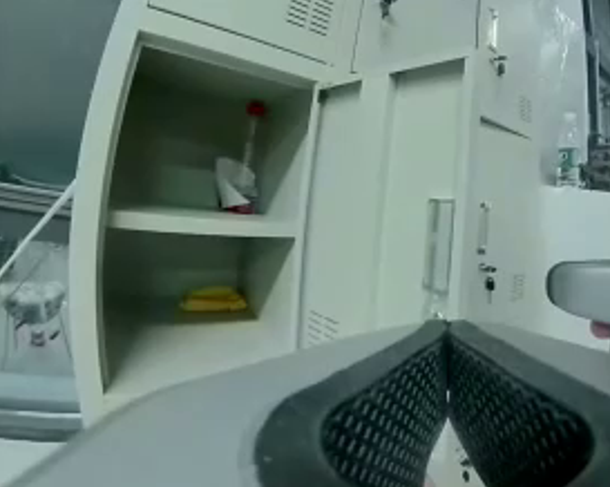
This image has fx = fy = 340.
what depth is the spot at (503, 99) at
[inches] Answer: 24.1 inches, roughly.
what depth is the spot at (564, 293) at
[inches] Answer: 4.8 inches, roughly.
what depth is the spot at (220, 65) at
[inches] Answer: 17.7 inches, roughly.
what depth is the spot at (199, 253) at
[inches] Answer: 32.2 inches, roughly.
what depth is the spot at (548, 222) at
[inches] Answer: 28.7 inches, roughly.
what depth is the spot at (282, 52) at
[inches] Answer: 16.9 inches, roughly.
